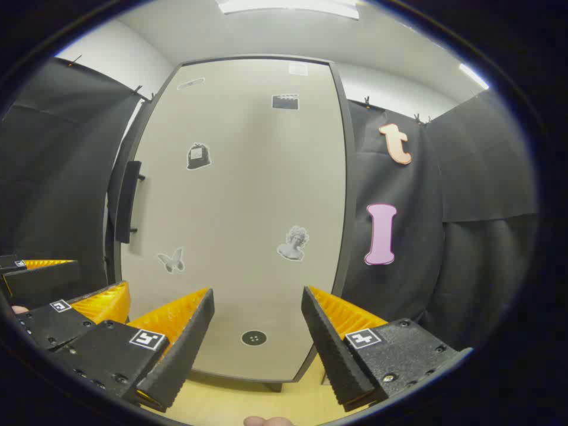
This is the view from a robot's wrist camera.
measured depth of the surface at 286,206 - 10.5 inches
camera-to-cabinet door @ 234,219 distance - 10.3 inches
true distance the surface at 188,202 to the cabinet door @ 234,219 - 3.1 inches
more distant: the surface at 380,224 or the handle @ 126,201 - The surface at 380,224
